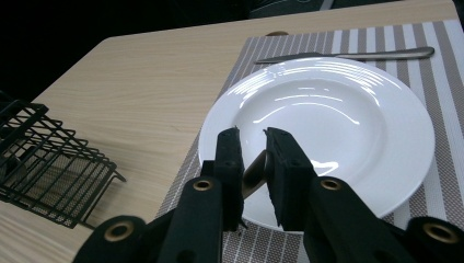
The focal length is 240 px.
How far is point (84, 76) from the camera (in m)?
0.566
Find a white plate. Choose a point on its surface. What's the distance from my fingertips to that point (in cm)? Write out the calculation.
Where the fingertips would meet: pixel (250, 145), depth ≈ 11.2 cm
White plate: pixel (351, 113), depth ≈ 25.6 cm
Forward = object depth − fingertip depth = 25.6 − 11.2 = 14.4 cm
Right of the fingertips ≈ 12.1 cm
Down from the fingertips ≈ -2.6 cm
Total distance = √(forward² + right² + down²) = √(14.4² + 12.1² + (-2.6)²) = 19.0 cm
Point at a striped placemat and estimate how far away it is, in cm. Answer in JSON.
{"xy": [432, 75], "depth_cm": 26.8}
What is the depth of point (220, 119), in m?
0.277
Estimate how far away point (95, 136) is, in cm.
39.0
